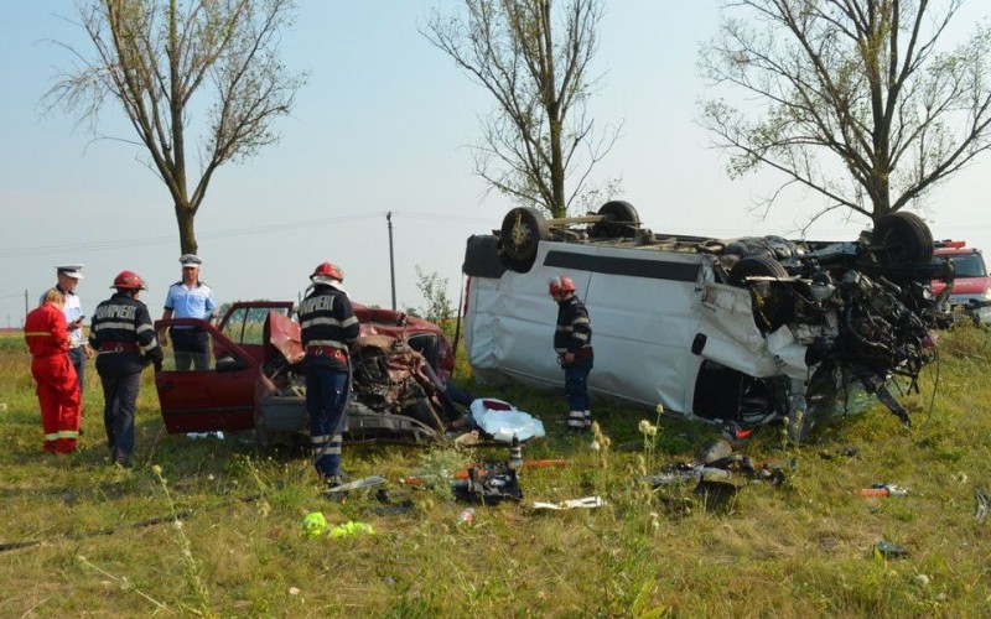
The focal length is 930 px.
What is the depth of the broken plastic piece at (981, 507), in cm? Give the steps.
Endpoints: (982, 490), (981, 524)
Real size: about 22.0 cm
Apparent size = sqrt((982 - 981)^2 + (524 - 490)^2) = 34 px
Depth = focal length * real size / apparent size = 930 * 22.0 / 34 = 601.8 cm
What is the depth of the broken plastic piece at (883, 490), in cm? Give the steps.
Endpoints: (858, 490), (908, 490)
Real size: about 36.0 cm
Apparent size = 908 - 858 = 50 px
Depth = focal length * real size / apparent size = 930 * 36.0 / 50 = 669.6 cm
